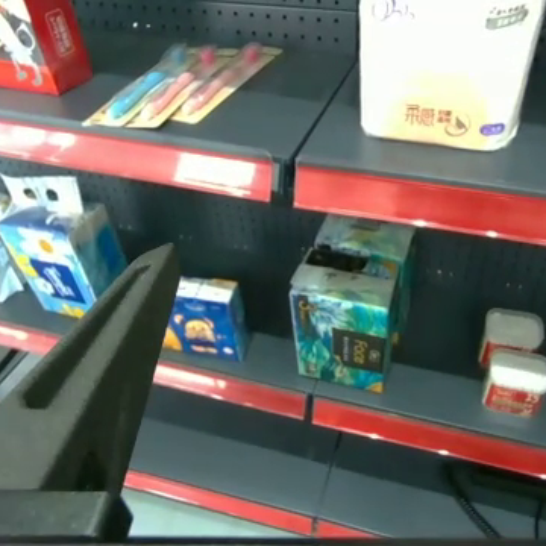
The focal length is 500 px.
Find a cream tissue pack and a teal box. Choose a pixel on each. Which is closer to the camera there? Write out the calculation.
Cream tissue pack: pixel (445, 50), depth ≈ 44.0 cm
Teal box: pixel (64, 244), depth ≈ 70.9 cm
Comparison: 44.0 < 70.9
Answer: cream tissue pack
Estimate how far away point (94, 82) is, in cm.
60.5
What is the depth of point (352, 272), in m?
0.659
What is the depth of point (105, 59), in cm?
65.7
